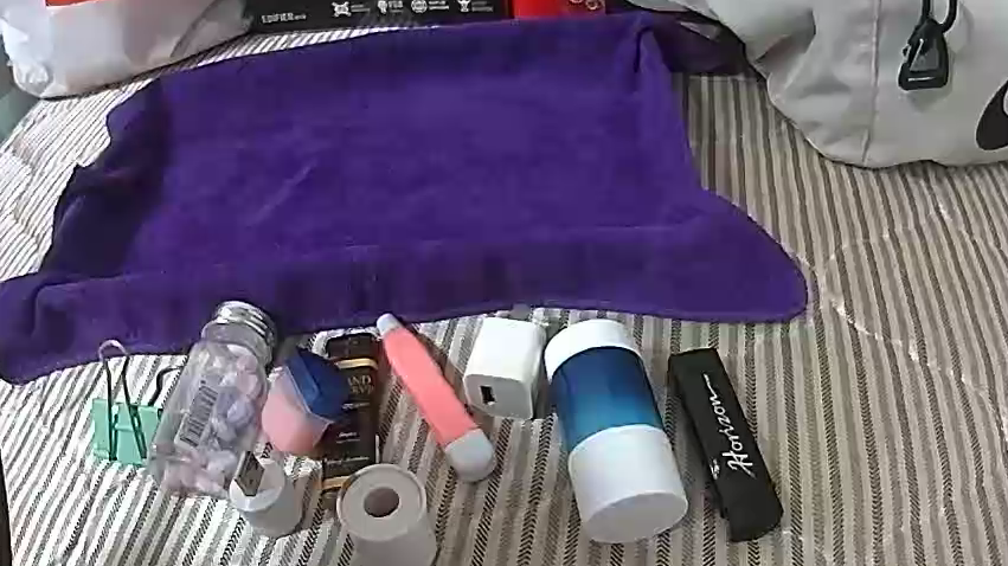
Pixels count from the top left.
If the pink tube near (469,450) tows the blue-and-white canister near (627,482) behind it, which way is the pair heading in the image, right or left? Answer in JSON.

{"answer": "left"}

If the grey Nike bag near (923,1) swapped spots with whatever lies at the centre of the frame, would the grey Nike bag near (923,1) head right or left? Answer in JSON.

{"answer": "left"}

With the camera looking straight north, which compass direction, east or west, leads from the pink tube near (469,450) toward the blue-and-white canister near (627,482)? Answer in JSON.

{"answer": "east"}

